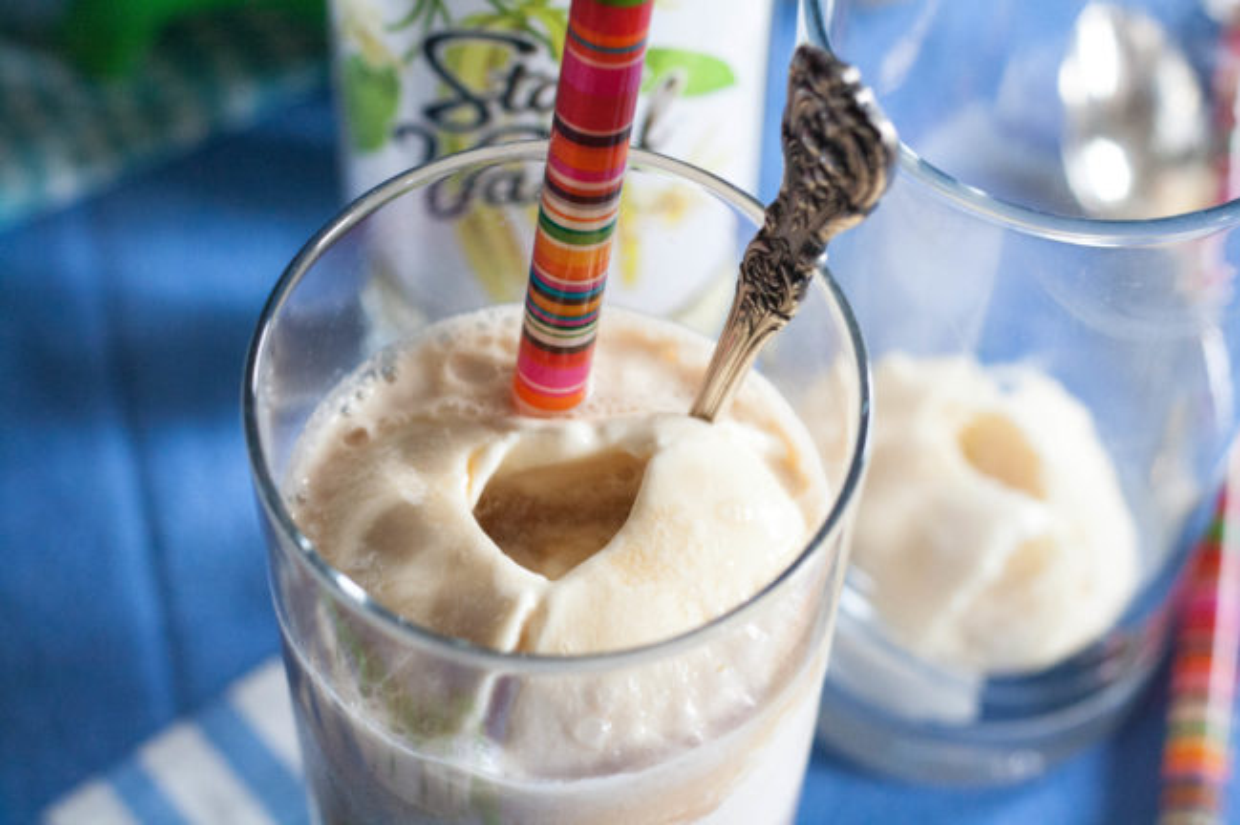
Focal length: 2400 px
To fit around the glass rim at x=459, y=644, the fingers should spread 0.08 m.
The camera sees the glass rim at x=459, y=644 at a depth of 0.28 m.
